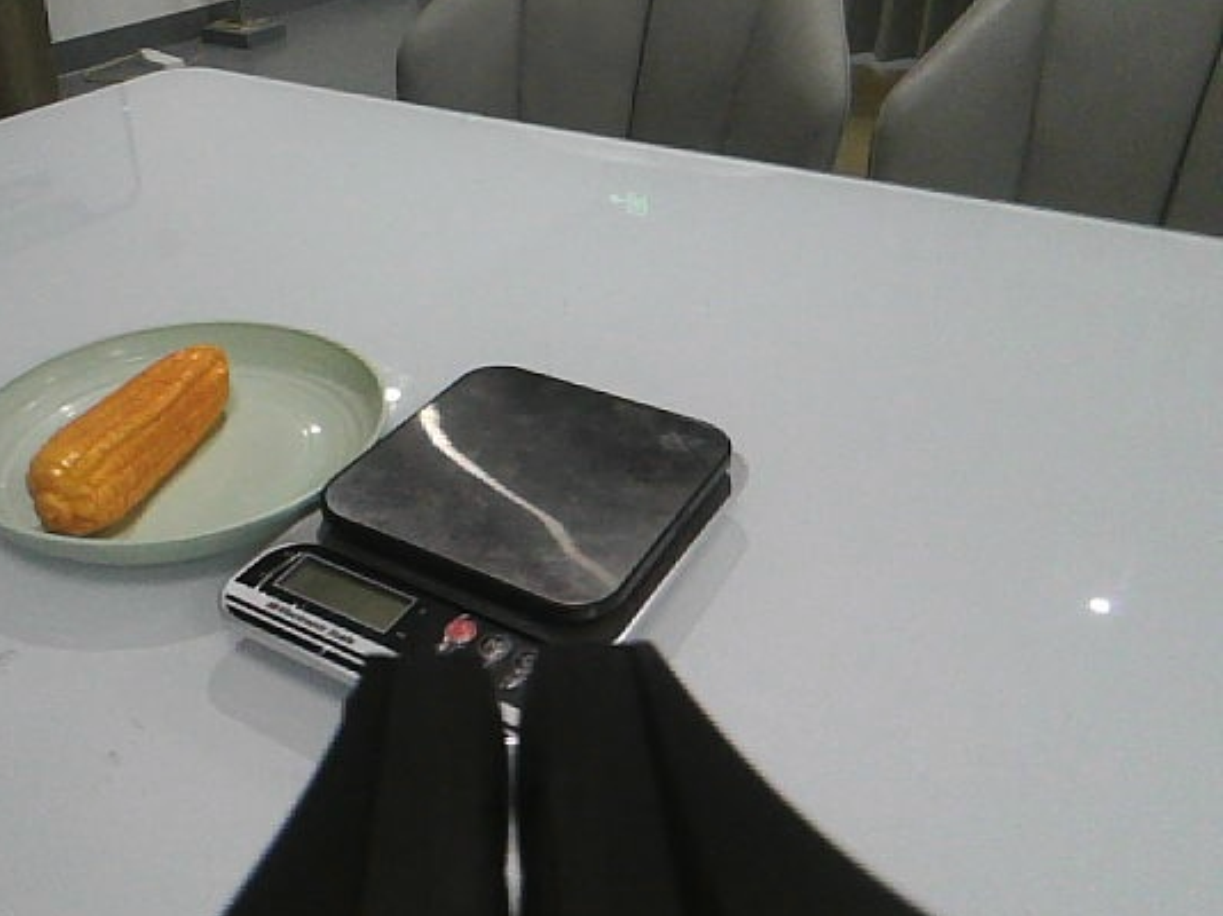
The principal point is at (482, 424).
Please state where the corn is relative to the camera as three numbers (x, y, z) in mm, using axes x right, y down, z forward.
-159, 14, 484

